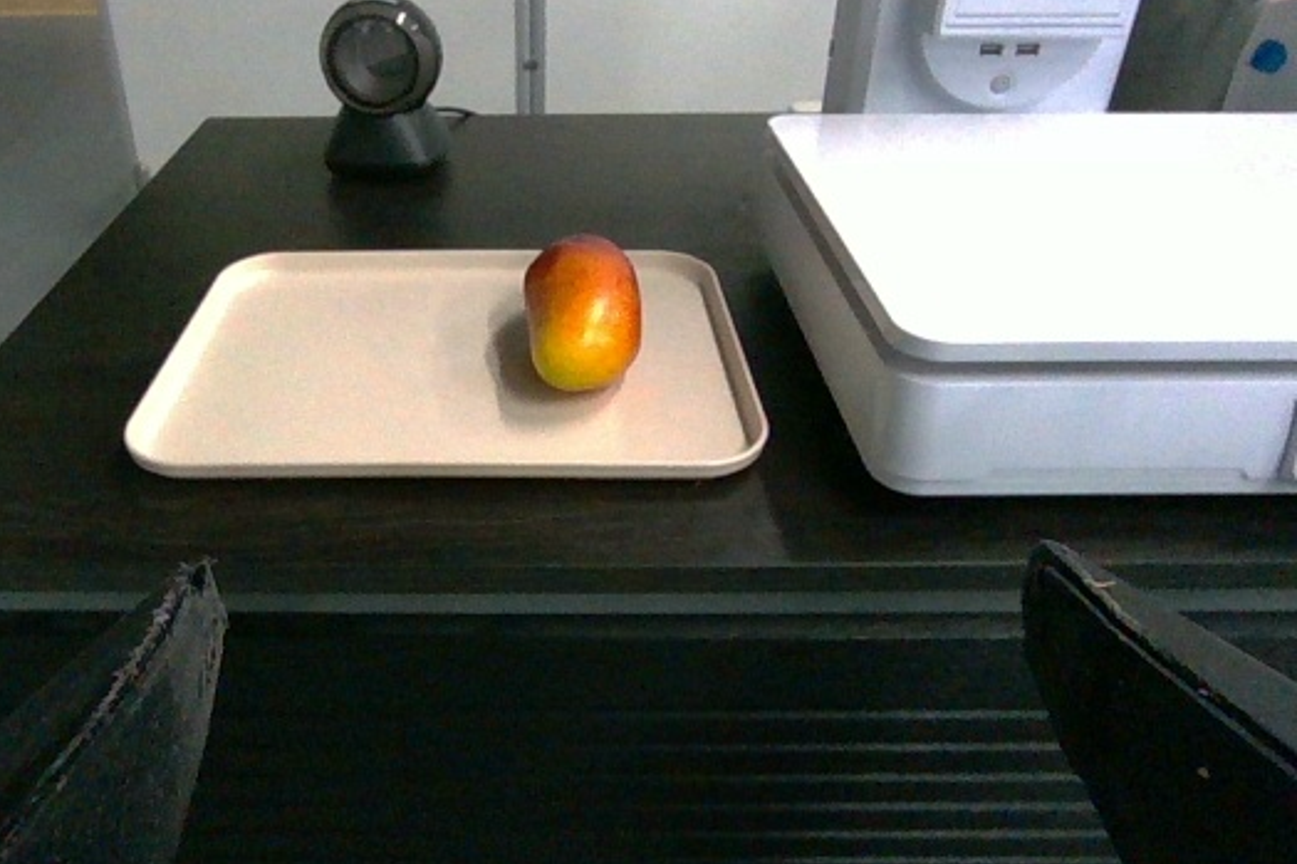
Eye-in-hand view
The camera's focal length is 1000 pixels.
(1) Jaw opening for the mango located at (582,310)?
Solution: 2.3 in
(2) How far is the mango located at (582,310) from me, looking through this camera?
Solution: 19.2 in
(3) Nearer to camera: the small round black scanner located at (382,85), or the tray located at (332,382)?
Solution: the tray
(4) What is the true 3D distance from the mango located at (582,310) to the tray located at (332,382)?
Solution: 5.4 in
